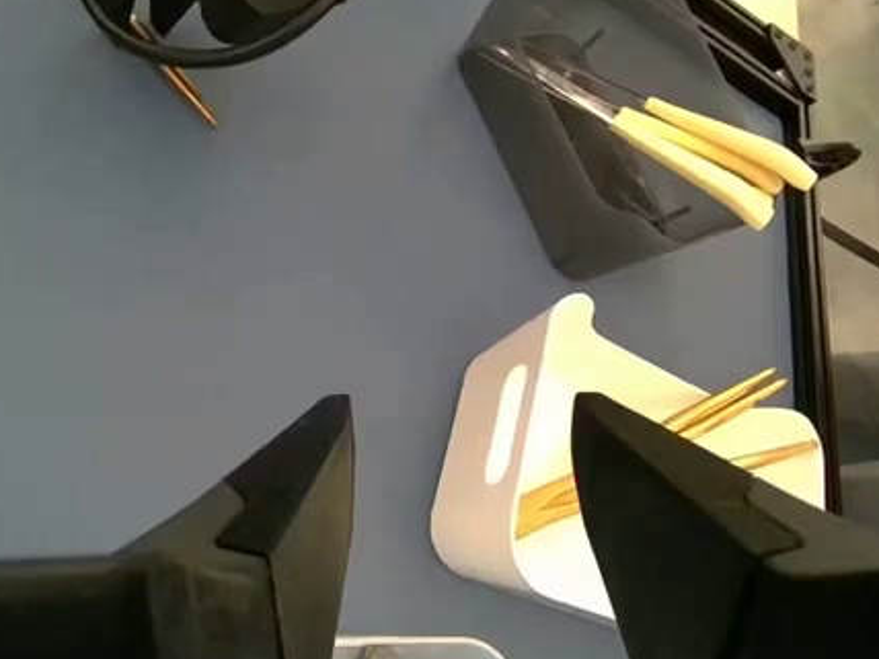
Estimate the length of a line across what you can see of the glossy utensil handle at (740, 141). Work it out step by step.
Physical size ≈ 10.9 cm
Opposite edges: (652, 97), (815, 180)
Size in pixels = √((815 - 652)² + (180 - 97)²) = 183 px
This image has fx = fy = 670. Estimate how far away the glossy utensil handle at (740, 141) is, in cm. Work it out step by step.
Depth = focal length · physical size / size in pixels = 670 · 10.9 / 183 = 39.9 cm
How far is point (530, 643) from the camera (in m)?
0.347
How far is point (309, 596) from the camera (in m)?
0.078
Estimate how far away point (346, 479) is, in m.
0.095
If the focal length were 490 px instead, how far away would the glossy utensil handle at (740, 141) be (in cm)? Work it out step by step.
Depth = focal length · physical size / size in pixels = 490 · 10.9 / 183 = 29.2 cm
